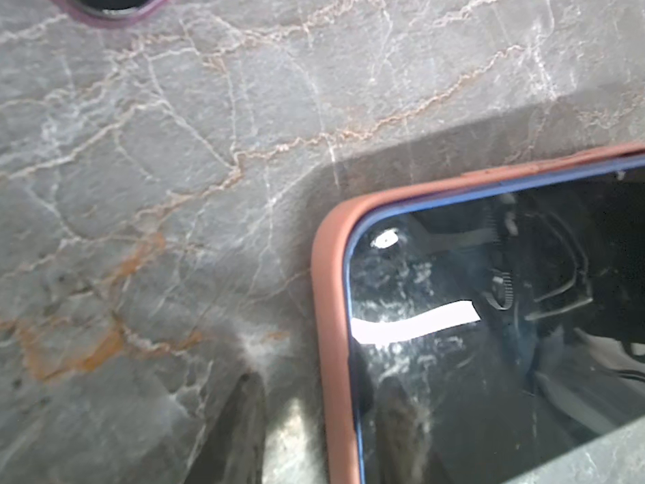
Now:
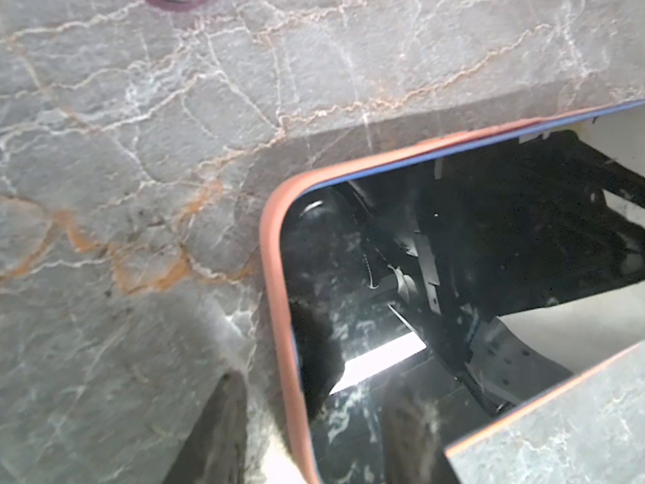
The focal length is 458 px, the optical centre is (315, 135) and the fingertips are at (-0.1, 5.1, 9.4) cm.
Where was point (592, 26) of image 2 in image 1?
[560, 48]
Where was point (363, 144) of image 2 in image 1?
[329, 181]
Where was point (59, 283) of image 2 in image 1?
out of view
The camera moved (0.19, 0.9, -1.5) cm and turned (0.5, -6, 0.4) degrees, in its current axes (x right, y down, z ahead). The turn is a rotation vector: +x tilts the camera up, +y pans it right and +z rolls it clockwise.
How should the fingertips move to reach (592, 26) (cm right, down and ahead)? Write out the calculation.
Match in image 1: (560, 48)
Lens distortion: small
Corrected for the turn = (560, 48) rotated by (-0.5, 6, -0.4) degrees = (624, 45)
Disparity in x = 624 - 592 = 32 px
Pixels from centre = 624 - 315 = 309 px
Depth = (focal length * move right - pixels from centre * move ahead) / disparity = (458 * 0.19 - 309 * (-1.5)) / 32 = (87.02 - (-463.5)) / 32 = 550.52 / 32 = 17.2 cm
Right of the camera ~ 10.4 cm
Down from the camera ~ -3.8 cm
Offset = (right, down, depth) - fingertips = (10.4, -3.8, 17.2) - (-0.1, 5.1, 9.4) = (10.5, -8.9, 7.8) cm
Between the fingers? no
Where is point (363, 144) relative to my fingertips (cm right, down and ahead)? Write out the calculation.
Match in image 1: (329, 181)
Lens distortion: small
Corrected for the turn = (329, 181) rotated by (-0.5, 6, -0.4) degrees = (378, 185)
Disparity in y = 185 - 144 = 41 px
Pixels from centre = 185 - 135 = 50 px
Depth = (focal length * move down - pixels from centre * move ahead) / disparity = (458 * 0.9 - 50 * (-1.5)) / 41 = (412.2 - (-75)) / 41 = 487.2 / 41 = 11.9 cm
Right of the camera = (x - centre x) * depth / focal length = (363 - 315) * 11.9 / 458 = 1.2 cm
Down from the camera = (y - centre y) * depth / focal length = (144 - 135) * 11.9 / 458 = 0.2 cm
Offset = (right, down, depth) - fingertips = (1.2, 0.2, 11.9) - (-0.1, 5.1, 9.4) = (1.3, -4.9, 2.5) cm
Between the fingers? no
